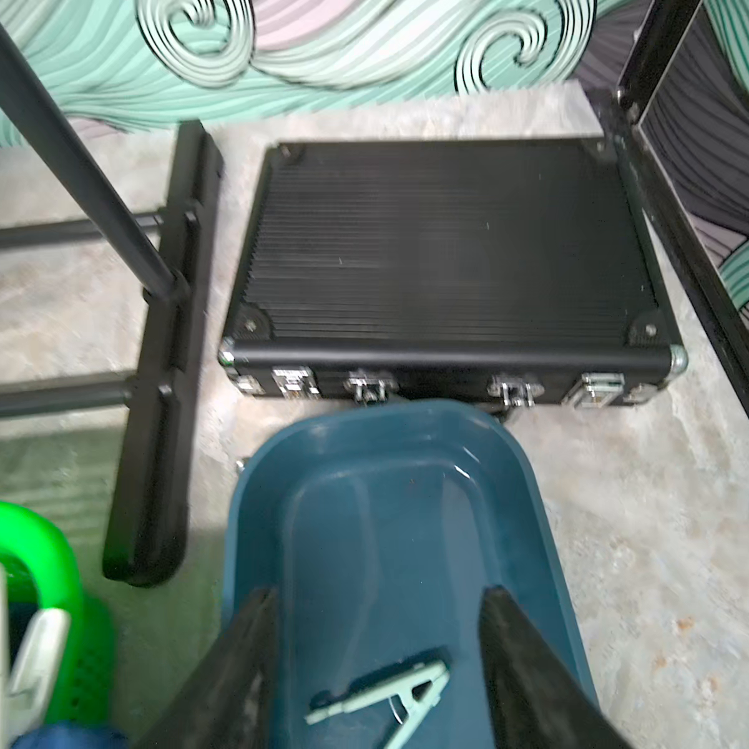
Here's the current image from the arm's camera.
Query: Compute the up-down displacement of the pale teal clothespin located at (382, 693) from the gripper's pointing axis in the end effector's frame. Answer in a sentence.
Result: In the end effector's frame, the pale teal clothespin located at (382, 693)'s up/down displacement from the approach line is 6.5 in down.
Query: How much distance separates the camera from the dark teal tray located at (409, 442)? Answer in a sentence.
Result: From the viewpoint of this photo, the dark teal tray located at (409, 442) is 10.6 in away.
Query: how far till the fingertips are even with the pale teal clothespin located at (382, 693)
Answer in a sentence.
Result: Only counting the approach direction, the pale teal clothespin located at (382, 693) is forward of the fingertip plane by 2.8 in.
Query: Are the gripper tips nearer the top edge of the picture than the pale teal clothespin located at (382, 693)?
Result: Yes.
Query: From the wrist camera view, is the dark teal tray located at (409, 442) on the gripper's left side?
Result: No.
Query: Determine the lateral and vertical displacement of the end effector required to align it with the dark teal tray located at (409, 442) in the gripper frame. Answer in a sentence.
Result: Aligning the claw with the dark teal tray located at (409, 442) in the gripper's frame takes 0.9 in right and 2.8 in down.
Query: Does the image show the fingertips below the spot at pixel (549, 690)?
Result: No.
